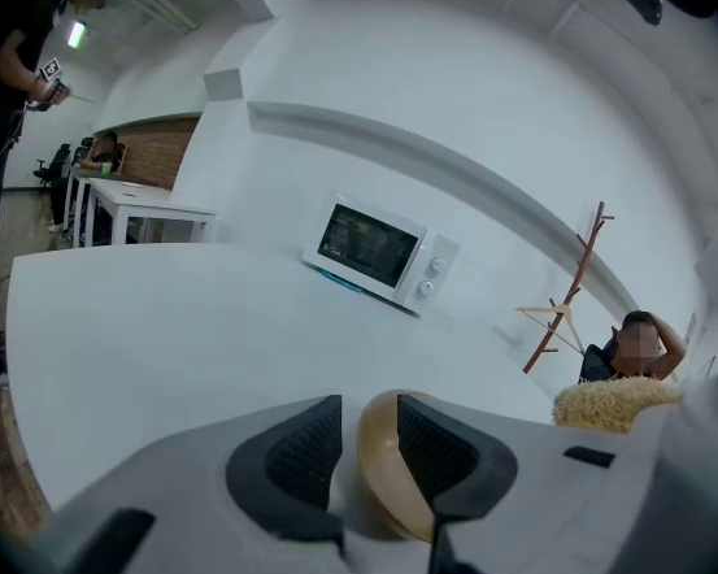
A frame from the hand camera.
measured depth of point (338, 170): 41 in
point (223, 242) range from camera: 49 in
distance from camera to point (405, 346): 14 in
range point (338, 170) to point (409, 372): 44 in
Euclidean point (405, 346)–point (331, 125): 51 in
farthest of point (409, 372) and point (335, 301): Point (335, 301)
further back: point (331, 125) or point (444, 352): Point (331, 125)
